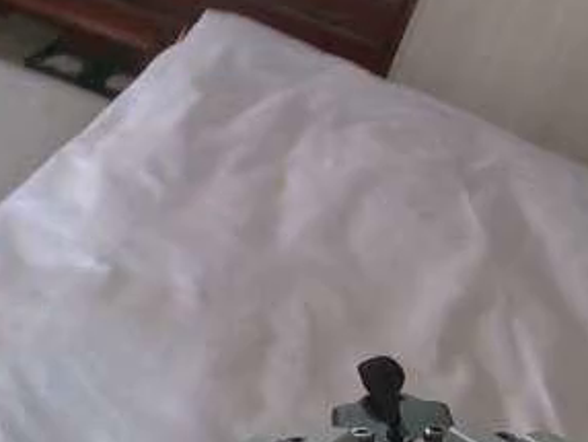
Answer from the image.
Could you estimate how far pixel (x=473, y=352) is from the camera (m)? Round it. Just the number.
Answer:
0.62
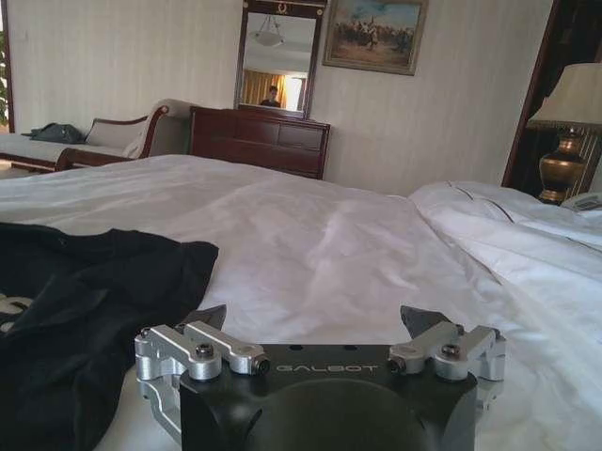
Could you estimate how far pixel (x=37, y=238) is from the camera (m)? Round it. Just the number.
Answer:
0.44
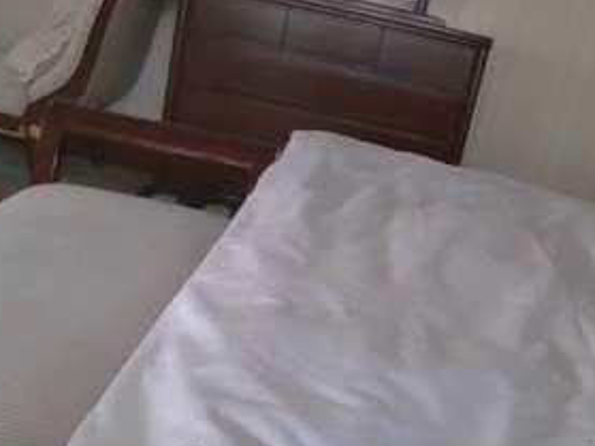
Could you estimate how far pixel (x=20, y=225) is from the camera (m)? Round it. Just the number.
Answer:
1.42
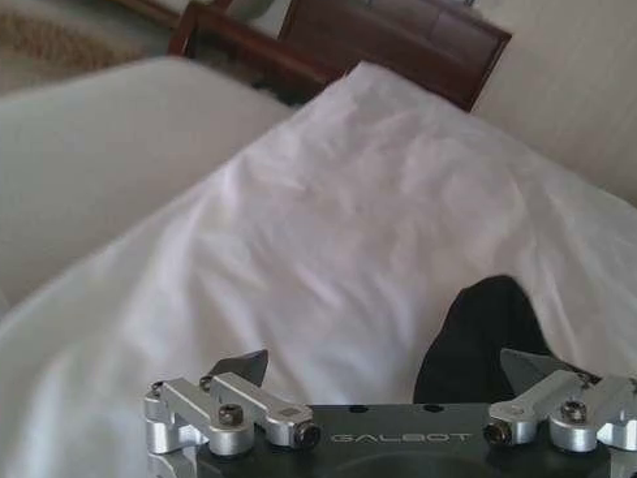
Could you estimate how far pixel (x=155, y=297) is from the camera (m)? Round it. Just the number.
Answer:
0.37
